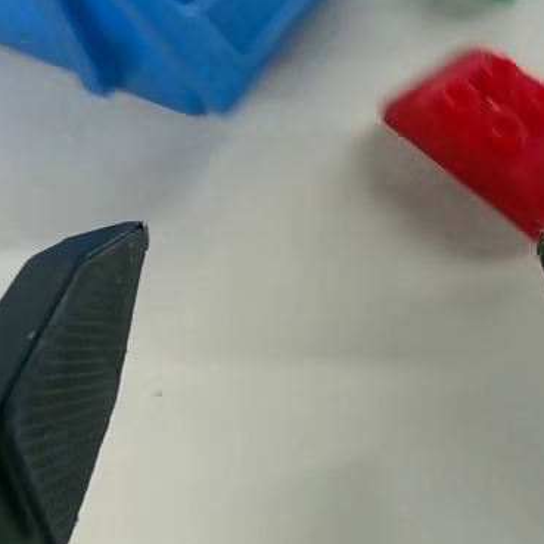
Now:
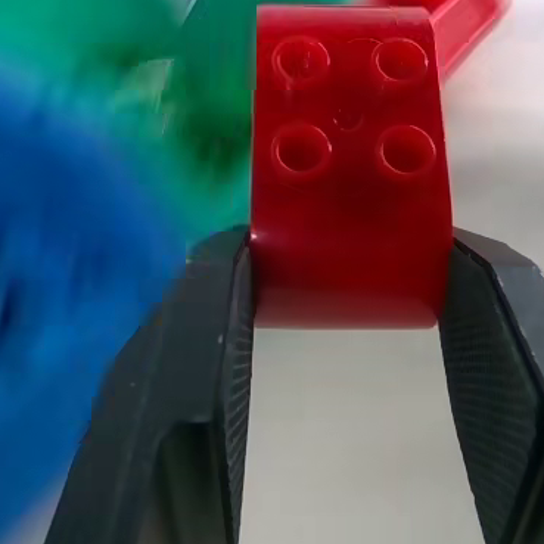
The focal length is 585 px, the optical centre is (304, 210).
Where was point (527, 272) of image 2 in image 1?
on the gripper
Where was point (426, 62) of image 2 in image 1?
moved
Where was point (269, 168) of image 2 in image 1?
moved
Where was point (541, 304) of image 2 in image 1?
on the gripper
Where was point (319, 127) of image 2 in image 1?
moved
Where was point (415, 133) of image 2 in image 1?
moved
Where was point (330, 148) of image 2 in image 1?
moved
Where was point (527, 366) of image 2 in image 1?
on the gripper
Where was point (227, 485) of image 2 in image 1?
on the gripper
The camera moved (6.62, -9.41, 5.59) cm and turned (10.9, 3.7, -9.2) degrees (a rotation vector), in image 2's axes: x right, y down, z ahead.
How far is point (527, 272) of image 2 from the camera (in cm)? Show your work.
Same point in image 1: it moves with the camera, so can't triangulate
Depth ≈ 7.6 cm
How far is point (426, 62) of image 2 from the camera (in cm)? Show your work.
Same point in image 1: it moved, so can't triangulate
Depth ≈ 10.1 cm
